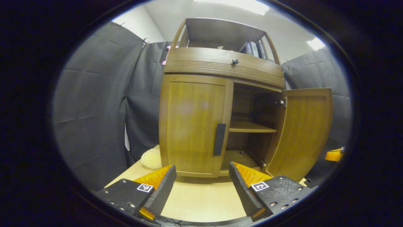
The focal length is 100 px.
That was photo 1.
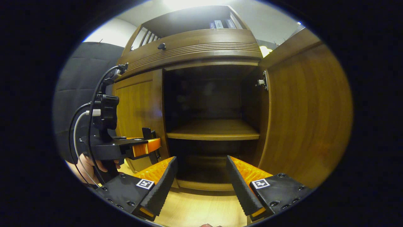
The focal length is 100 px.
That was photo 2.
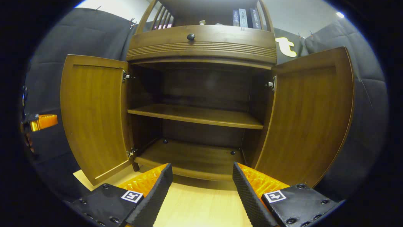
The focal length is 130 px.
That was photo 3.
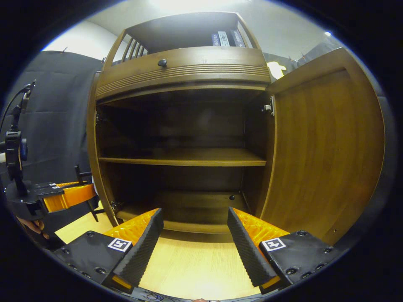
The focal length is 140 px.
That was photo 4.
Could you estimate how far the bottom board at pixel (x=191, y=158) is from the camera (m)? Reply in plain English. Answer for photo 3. Somewhere near 0.621 meters.
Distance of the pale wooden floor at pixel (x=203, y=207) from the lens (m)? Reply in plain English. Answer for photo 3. Close to 0.371 meters.
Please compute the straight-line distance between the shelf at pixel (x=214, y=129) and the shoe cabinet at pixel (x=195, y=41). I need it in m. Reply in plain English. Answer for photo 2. The distance is about 0.324 meters.
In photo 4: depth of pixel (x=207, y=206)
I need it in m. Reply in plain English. 0.575 meters, roughly.
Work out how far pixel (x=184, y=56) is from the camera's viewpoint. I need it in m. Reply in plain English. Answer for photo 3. Estimated at 0.368 meters.
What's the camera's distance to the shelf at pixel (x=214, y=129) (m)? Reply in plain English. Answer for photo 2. 0.333 meters from the camera.
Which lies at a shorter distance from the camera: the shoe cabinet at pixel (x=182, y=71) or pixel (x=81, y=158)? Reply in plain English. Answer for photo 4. Looks like the shoe cabinet at pixel (x=182, y=71).
